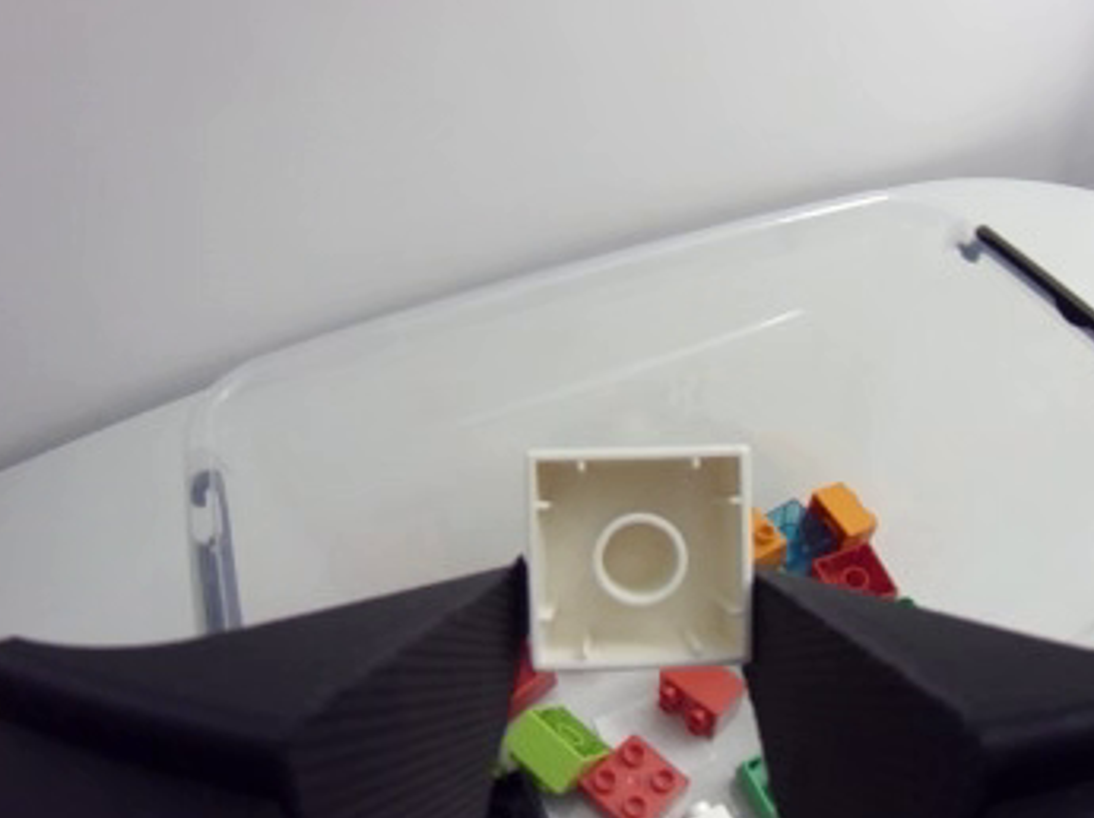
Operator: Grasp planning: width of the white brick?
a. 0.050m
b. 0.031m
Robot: b
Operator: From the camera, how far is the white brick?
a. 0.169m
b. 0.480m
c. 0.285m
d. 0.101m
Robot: d
